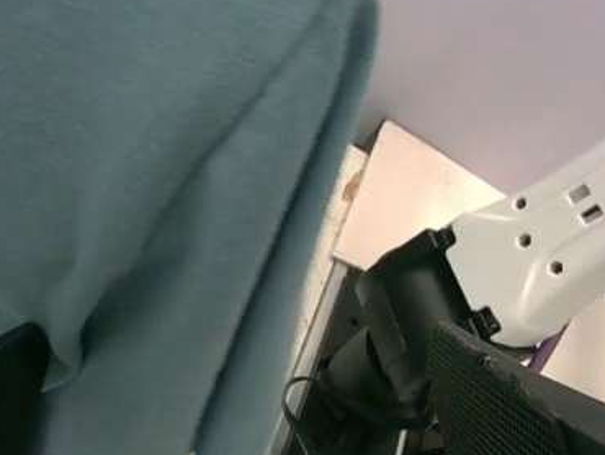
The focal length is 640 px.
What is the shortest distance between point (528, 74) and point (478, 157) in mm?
95

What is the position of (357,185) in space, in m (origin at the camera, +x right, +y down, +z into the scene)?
(0.047, -0.036, 0.570)

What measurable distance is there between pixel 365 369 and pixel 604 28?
1.146 feet

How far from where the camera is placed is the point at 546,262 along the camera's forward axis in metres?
0.282

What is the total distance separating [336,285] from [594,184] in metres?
0.244

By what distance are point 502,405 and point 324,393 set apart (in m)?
0.309

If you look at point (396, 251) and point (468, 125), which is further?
point (468, 125)

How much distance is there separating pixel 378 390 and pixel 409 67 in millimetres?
331

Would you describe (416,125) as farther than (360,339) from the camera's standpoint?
Yes

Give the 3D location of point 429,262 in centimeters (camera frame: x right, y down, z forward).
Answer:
(6.2, 1.8, 32.0)

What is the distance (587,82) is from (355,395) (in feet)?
1.152

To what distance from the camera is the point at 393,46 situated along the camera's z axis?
0.585m

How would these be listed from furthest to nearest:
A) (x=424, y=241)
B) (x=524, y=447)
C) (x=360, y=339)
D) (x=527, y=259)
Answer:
(x=360, y=339) > (x=424, y=241) > (x=527, y=259) > (x=524, y=447)

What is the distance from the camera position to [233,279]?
0.127m

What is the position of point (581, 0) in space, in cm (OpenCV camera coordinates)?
(21.7, -17.6, 52.0)

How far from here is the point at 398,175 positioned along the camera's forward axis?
1.957 ft

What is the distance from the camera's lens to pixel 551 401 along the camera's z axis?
9.7cm

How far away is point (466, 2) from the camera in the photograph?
54.5cm

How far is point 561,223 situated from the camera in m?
0.280

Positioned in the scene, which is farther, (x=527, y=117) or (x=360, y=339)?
(x=527, y=117)

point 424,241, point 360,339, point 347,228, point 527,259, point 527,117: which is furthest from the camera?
point 527,117

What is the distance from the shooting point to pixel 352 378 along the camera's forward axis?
1.264 feet

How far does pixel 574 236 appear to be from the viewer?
0.276m
